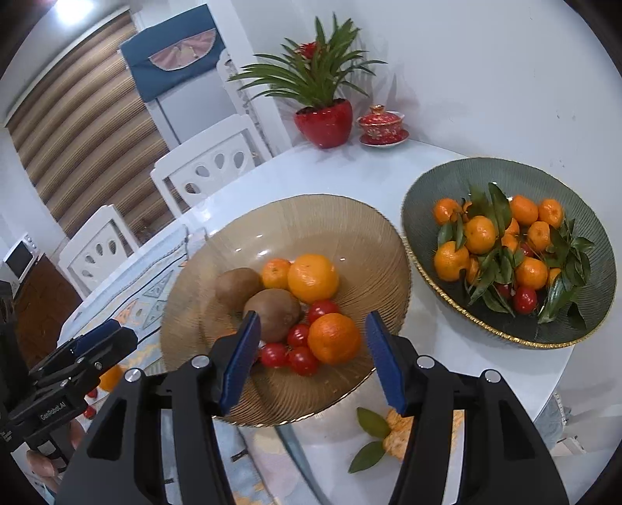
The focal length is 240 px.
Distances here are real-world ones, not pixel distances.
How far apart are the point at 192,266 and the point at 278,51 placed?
0.632m

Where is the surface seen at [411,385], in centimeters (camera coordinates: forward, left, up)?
(6.7, -3.4, -4.3)

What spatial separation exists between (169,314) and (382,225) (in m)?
0.257

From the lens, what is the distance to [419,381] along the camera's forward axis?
0.068 m

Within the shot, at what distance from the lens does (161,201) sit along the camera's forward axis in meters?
1.574

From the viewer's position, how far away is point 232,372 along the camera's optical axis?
0.244 ft

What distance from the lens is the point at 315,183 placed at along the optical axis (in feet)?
1.550

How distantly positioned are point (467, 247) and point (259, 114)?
0.801 m

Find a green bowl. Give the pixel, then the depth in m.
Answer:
[428,202], 0.255 m

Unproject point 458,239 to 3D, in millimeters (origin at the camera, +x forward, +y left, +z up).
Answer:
(193, -137, 15)

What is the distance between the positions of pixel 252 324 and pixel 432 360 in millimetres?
78

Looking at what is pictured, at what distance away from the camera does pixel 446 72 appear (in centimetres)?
29.8

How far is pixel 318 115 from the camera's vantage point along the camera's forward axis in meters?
0.498

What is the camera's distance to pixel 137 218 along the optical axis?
1530mm

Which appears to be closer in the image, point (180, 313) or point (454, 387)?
point (454, 387)

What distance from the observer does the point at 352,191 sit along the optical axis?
412mm

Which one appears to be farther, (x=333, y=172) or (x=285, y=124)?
(x=285, y=124)

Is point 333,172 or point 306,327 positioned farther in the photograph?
point 333,172
